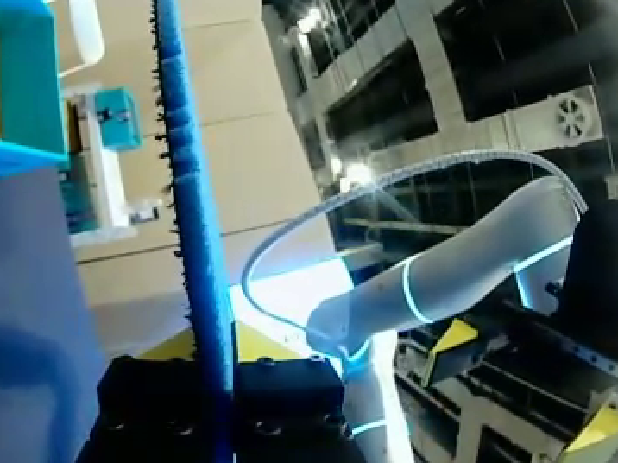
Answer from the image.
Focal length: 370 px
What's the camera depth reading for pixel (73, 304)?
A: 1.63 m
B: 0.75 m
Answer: B
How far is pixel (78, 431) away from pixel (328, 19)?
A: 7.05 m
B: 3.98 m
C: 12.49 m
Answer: A
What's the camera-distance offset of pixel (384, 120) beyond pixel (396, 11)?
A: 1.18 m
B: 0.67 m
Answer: A
